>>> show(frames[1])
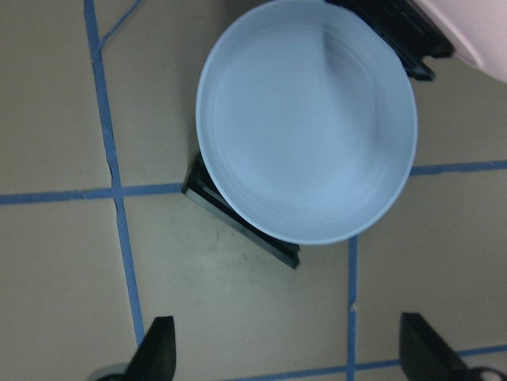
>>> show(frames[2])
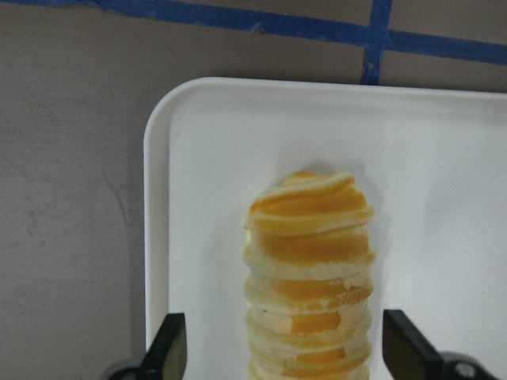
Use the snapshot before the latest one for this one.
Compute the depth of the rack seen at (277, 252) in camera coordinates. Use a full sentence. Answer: Relative to the camera, the rack seen at (277, 252) sits at a depth of 31.4 cm.
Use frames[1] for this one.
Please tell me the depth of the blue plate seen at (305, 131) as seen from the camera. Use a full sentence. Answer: The range from the camera to the blue plate seen at (305, 131) is 34.6 cm.
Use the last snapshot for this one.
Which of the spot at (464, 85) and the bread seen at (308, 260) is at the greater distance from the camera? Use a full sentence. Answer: From the camera's viewpoint, the farther of the spot at (464, 85) and the bread seen at (308, 260) is the spot at (464, 85).
